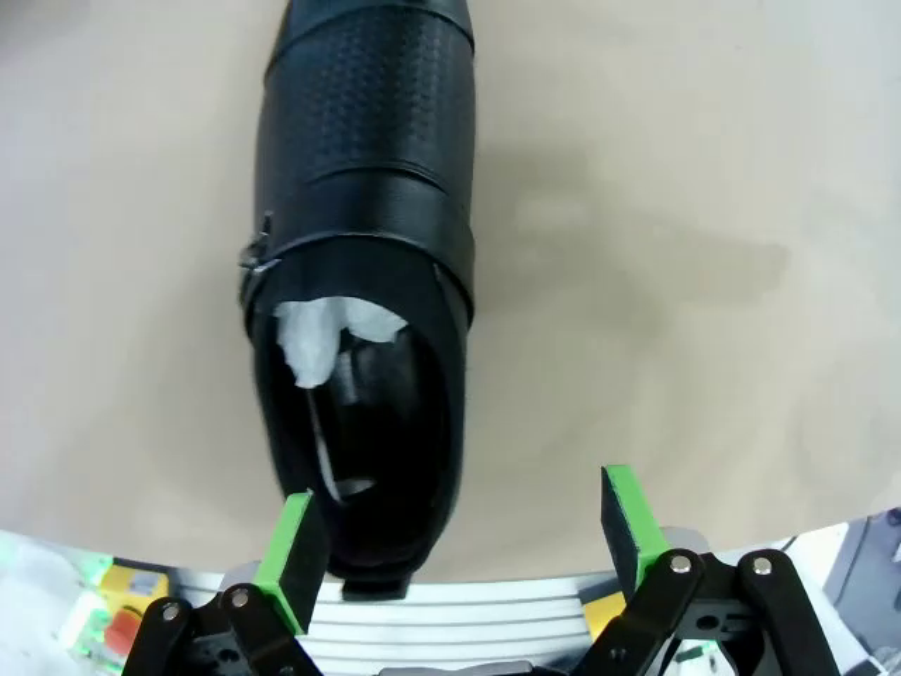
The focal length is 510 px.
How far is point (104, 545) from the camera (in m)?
0.263
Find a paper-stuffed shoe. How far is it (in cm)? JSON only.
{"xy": [369, 254], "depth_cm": 13.2}
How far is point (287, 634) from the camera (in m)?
0.082
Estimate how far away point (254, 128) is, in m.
0.205
